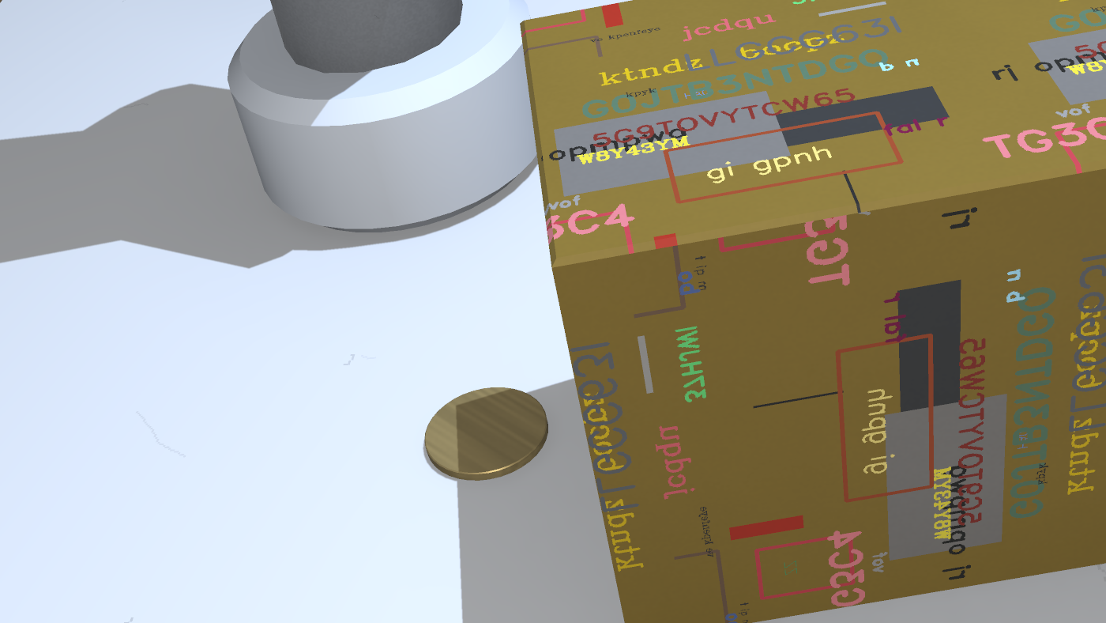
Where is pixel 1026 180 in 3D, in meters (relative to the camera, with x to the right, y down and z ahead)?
(0.059, -0.016, 0.186)

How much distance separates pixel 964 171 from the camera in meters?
0.189

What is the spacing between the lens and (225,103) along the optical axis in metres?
0.396

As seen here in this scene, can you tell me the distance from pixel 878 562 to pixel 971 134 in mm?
70

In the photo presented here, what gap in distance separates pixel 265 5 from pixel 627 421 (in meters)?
0.272

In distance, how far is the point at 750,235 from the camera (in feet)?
0.617

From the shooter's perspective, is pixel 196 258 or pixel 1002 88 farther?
pixel 196 258

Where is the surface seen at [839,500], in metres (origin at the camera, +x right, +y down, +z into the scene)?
(0.042, 0.028, 0.219)

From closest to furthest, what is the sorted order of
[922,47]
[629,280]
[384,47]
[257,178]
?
[629,280] < [922,47] < [384,47] < [257,178]

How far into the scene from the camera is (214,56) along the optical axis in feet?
1.370

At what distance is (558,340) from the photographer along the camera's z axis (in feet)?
0.975

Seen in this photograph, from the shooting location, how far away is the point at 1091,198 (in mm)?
189

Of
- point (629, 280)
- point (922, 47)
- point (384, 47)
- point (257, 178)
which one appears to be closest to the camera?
point (629, 280)

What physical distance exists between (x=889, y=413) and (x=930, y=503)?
0.020 m

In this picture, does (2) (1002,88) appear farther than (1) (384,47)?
No

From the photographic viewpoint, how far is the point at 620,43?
0.751 ft

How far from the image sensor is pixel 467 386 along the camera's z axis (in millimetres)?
291

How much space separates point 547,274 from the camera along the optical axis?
314 mm

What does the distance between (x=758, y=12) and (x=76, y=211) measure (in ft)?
0.663

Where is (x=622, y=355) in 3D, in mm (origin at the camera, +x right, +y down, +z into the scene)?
(9, 6, 199)

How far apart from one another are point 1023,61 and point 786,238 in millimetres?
47

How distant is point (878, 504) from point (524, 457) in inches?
2.87
